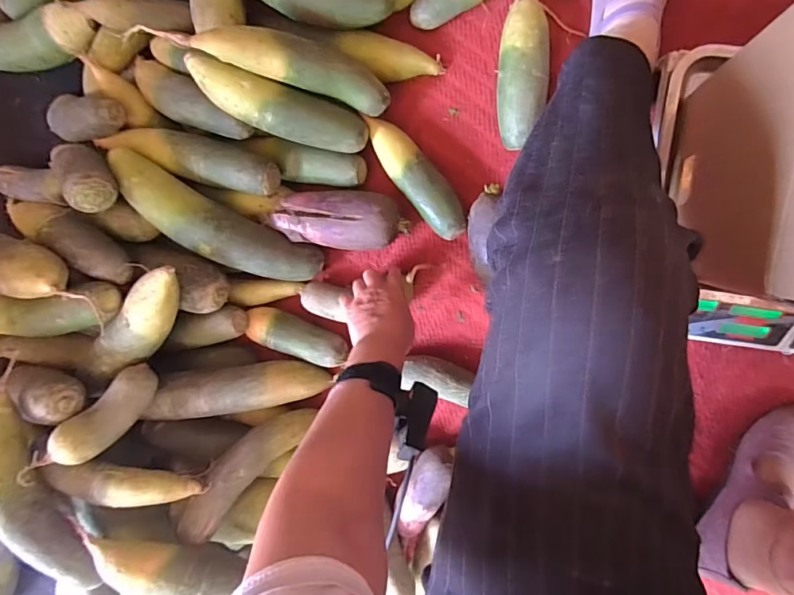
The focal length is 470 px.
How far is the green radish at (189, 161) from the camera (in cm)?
57.7
